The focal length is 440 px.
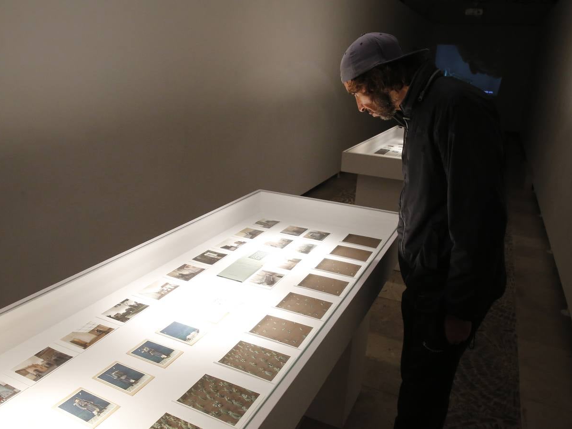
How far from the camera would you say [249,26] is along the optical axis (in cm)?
412

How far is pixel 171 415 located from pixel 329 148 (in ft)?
19.8

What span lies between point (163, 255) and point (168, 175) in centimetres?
163

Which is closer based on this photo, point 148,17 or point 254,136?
point 148,17

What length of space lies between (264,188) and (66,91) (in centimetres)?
278

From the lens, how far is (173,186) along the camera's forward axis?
336cm

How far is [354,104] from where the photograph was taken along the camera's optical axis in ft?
25.2

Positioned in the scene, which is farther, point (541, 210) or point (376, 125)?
point (376, 125)

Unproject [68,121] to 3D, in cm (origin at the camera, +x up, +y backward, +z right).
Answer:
(51, -241, -120)

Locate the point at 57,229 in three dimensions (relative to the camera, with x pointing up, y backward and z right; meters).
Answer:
(-0.08, -2.44, -1.28)

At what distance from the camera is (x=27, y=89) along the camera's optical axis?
2.18m

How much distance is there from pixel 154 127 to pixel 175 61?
533mm

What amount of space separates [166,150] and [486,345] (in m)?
2.57

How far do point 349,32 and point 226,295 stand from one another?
19.7 ft

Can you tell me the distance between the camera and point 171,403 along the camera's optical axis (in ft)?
3.45

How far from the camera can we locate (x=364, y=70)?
4.81 ft

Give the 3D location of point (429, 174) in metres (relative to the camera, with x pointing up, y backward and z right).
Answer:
(0.13, -1.44, 0.46)

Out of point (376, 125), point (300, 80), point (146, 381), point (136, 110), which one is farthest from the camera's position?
point (376, 125)

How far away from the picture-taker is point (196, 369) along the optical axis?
117cm

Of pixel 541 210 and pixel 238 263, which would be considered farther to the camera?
pixel 541 210

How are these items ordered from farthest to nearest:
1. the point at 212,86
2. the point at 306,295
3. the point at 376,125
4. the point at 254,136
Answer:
the point at 376,125, the point at 254,136, the point at 212,86, the point at 306,295

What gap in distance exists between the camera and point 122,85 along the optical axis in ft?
9.01

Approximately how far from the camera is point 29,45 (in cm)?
215
